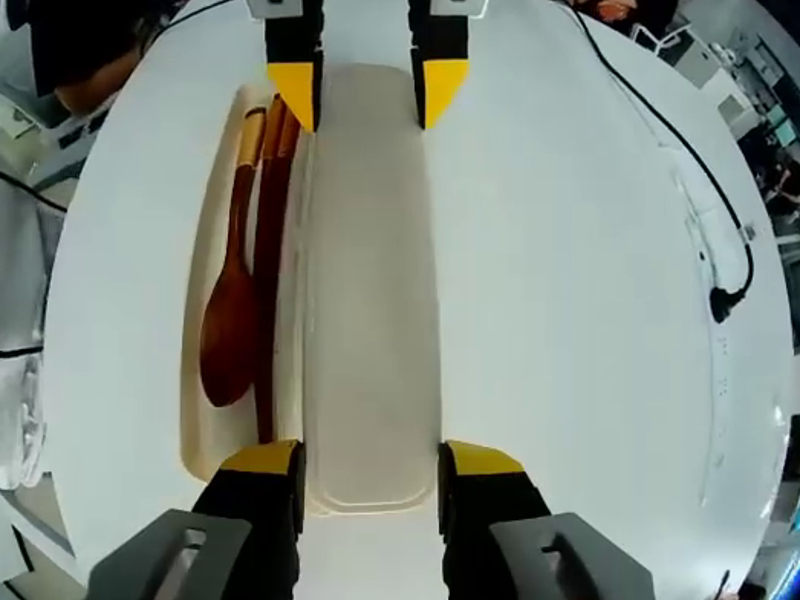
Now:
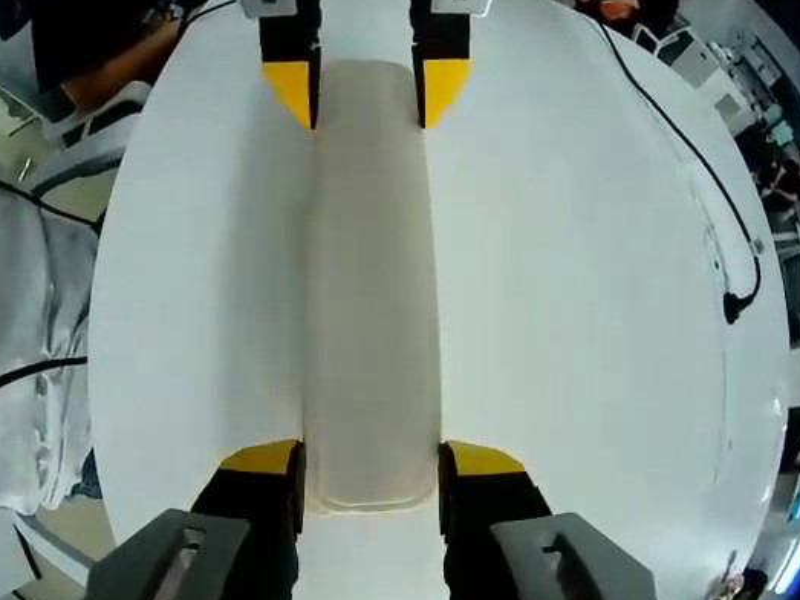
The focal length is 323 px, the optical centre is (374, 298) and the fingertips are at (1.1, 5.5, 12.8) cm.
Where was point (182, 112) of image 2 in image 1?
[155, 113]
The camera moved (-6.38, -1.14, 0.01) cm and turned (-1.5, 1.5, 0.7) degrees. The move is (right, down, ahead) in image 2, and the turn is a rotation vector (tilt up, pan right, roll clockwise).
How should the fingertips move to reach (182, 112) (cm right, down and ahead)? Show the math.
Match in image 1: (155, 113)
Lens distortion: too large to triangulate
Depth ≈ 18.6 cm
Right of the camera ≈ -14.8 cm
Down from the camera ≈ -14.4 cm
From the fingertips = (right, down, depth) − fingertips = (-14.8, -14.4, 18.6) − (1.1, 5.5, 12.8) = (-15.9, -19.9, 5.8) cm
If I closed now, would that point be between the fingertips? no
